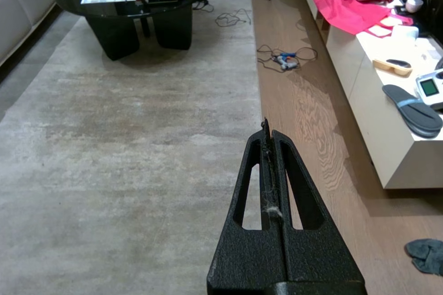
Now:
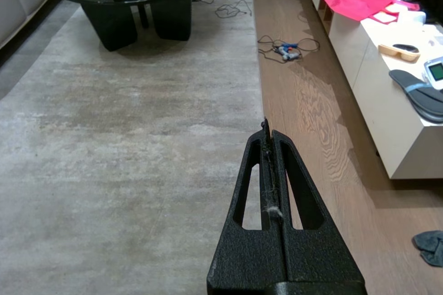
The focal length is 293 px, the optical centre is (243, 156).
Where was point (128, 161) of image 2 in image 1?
[131, 170]
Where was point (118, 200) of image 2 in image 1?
[122, 209]
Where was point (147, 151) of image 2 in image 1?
[150, 160]
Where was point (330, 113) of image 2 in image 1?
[327, 123]
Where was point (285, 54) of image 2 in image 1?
[284, 64]
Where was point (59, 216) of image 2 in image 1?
[66, 225]
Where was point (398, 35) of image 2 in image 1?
[392, 50]
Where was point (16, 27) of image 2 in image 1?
[21, 37]
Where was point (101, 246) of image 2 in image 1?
[106, 254]
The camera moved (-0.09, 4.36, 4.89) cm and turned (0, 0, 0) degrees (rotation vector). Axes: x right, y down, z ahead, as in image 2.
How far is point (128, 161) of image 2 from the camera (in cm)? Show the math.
In image 1: (131, 170)
Lens distortion: small
With the camera's turn undone = (131, 170) rotated by (0, 0, 0) degrees = (131, 170)
Disparity in y = 170 − 161 = 9 px, too small to triangulate
Depth by eye ≈ 132.1 cm
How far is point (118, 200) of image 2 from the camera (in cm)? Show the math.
In image 1: (122, 209)
Lens distortion: small
With the camera's turn undone = (122, 209) rotated by (0, 0, 0) degrees = (122, 209)
Disparity in y = 209 − 200 = 9 px, too small to triangulate
Depth by eye ≈ 119.0 cm
